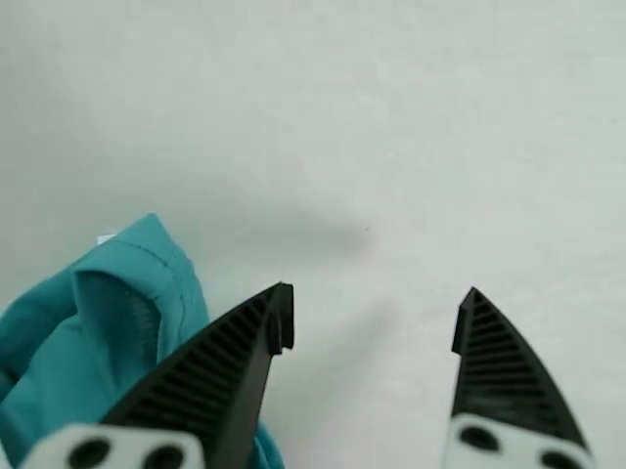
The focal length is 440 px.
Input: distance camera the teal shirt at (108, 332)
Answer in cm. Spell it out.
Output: thirteen centimetres
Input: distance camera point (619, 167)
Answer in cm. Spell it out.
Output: fourteen centimetres
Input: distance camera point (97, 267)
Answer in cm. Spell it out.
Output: eleven centimetres
